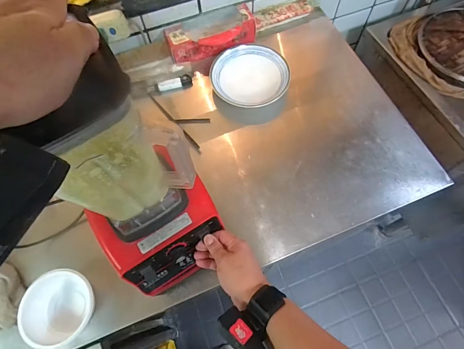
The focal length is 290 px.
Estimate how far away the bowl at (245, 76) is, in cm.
75.5
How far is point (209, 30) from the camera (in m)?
0.750
